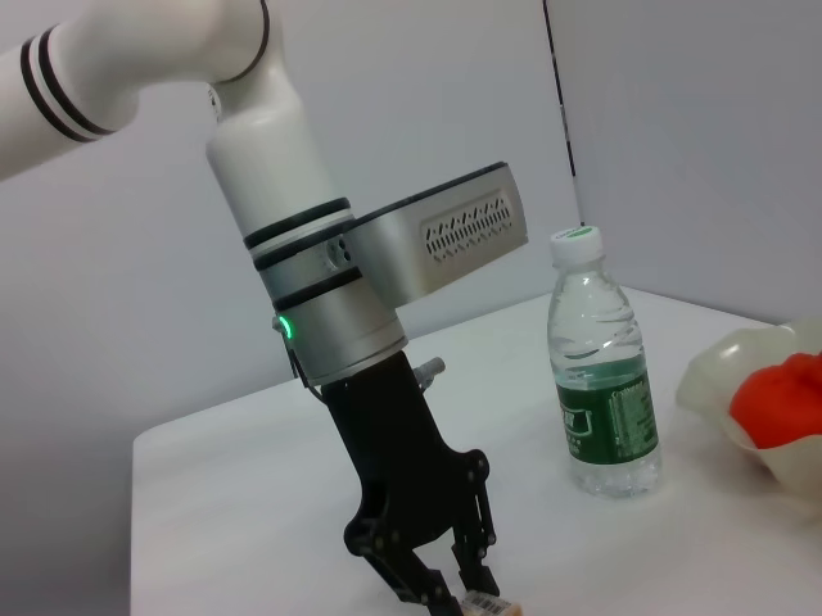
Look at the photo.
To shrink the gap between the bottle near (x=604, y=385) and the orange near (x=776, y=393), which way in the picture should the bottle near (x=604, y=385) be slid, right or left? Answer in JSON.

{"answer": "right"}

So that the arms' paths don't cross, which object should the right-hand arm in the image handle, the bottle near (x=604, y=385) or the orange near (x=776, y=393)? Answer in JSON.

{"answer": "the orange"}

